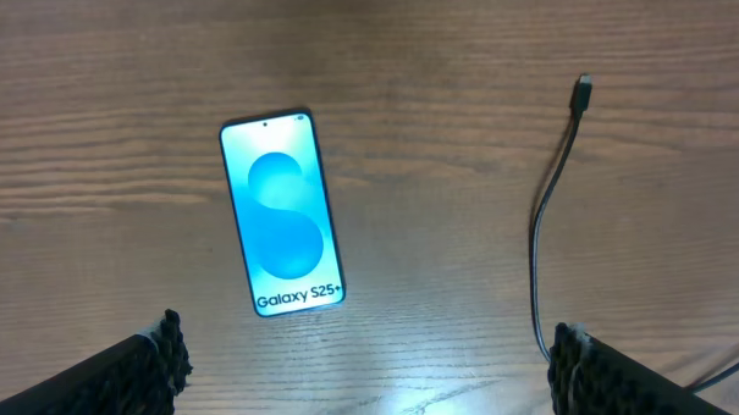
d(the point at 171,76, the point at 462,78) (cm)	23.6
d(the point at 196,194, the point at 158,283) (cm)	8.0
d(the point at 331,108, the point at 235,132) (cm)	7.9
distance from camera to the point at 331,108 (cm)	32.5
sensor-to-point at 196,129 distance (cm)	32.1
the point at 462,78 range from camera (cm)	32.8
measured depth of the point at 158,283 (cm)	32.4
